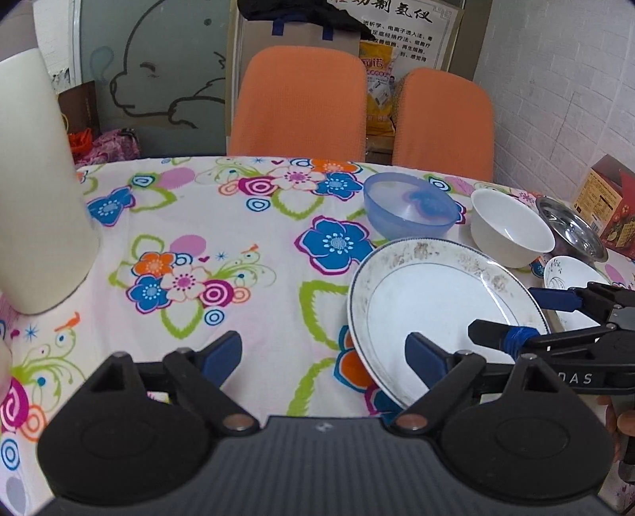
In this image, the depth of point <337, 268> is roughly 26.0 centimetres.
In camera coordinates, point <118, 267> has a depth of 22.0 centimetres.
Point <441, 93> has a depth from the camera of 75.9 centimetres.
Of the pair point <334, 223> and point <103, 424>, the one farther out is point <334, 223>.
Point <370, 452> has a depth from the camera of 5.0 centimetres.
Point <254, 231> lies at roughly 28.1 centimetres from the camera.
